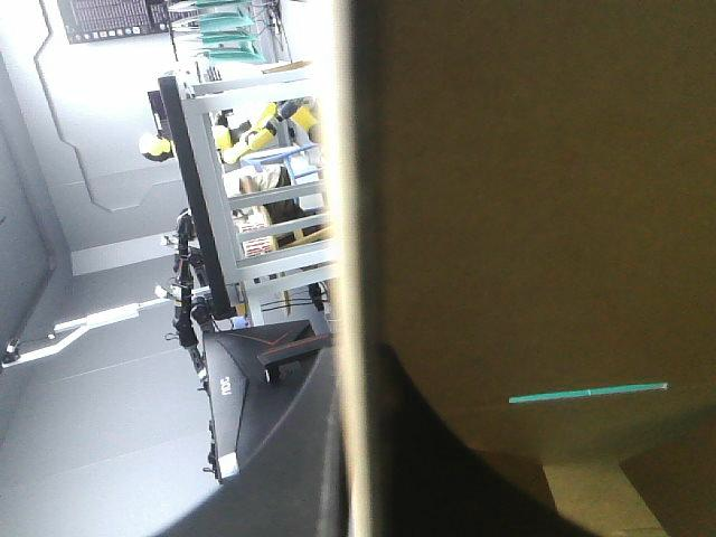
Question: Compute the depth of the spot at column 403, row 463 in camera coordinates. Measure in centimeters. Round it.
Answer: 7 cm

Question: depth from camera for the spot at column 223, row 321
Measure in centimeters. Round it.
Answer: 230 cm

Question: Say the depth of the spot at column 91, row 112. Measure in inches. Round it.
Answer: 186 in

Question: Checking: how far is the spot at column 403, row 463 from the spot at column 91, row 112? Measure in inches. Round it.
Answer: 207 in

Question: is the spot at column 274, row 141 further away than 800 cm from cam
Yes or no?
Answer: no

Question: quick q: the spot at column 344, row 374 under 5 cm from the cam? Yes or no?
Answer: no

